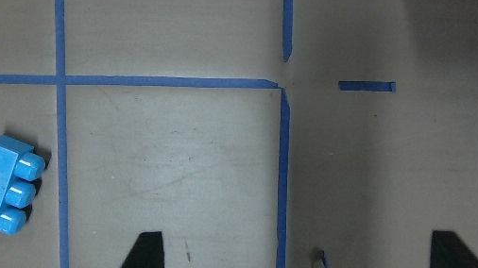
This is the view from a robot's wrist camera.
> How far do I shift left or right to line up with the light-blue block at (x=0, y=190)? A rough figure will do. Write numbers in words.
Twenty-nine centimetres left
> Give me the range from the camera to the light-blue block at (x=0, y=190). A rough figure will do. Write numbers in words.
Forty-five centimetres
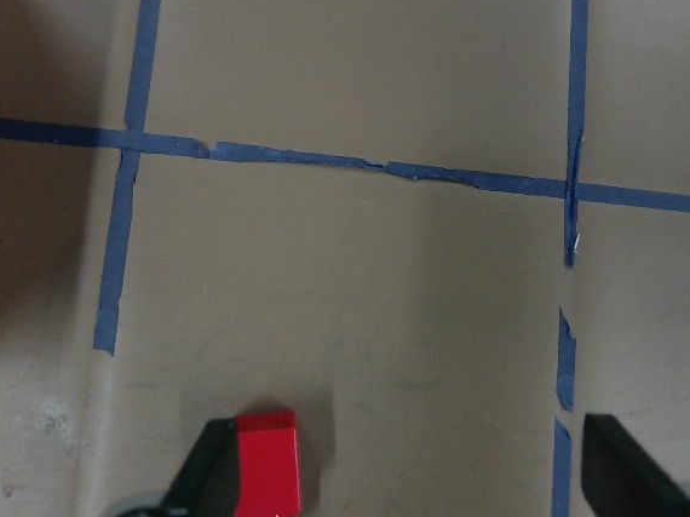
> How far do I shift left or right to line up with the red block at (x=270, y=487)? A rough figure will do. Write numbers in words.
Five centimetres left
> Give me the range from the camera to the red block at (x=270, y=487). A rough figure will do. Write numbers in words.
Twenty-four centimetres
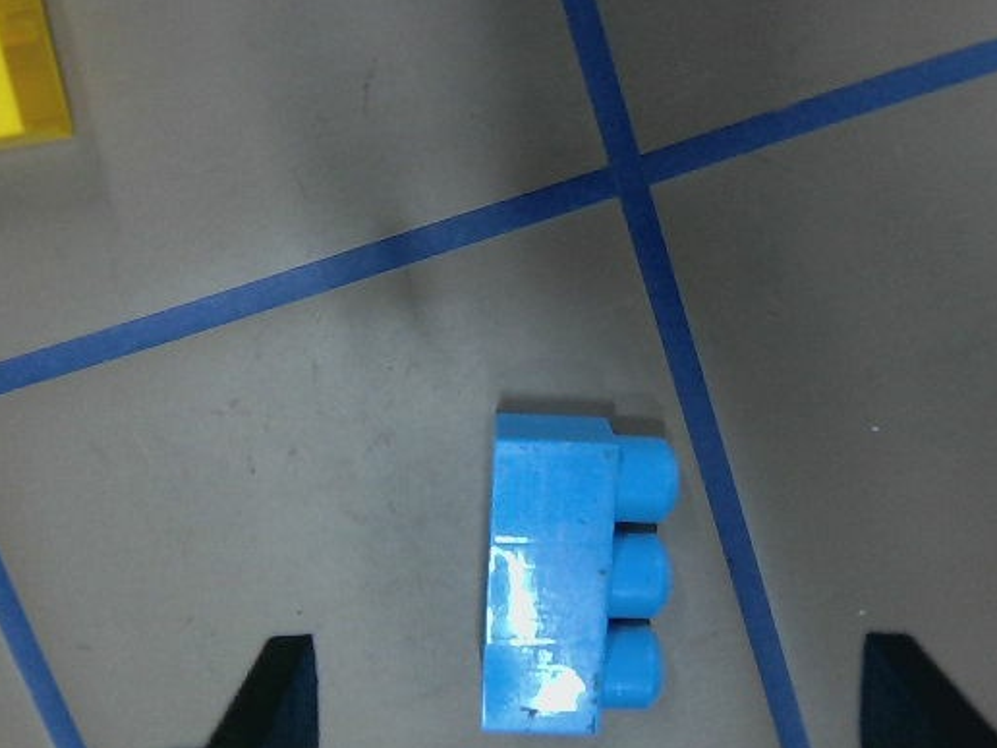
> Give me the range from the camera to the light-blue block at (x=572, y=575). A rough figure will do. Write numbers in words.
Twenty-seven centimetres
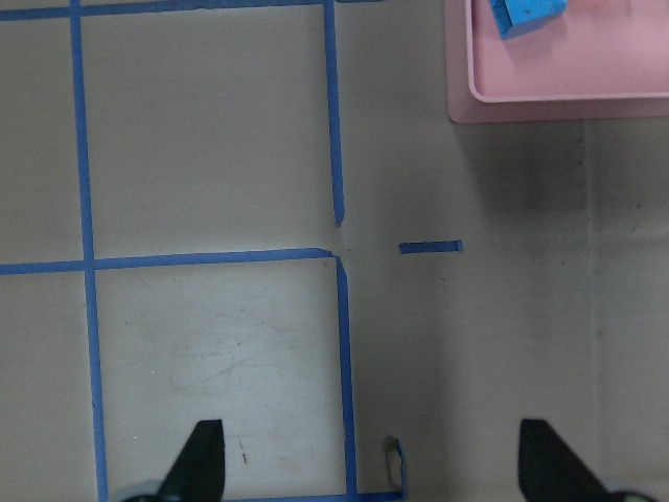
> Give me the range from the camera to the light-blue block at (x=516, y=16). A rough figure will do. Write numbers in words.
Forty-two centimetres
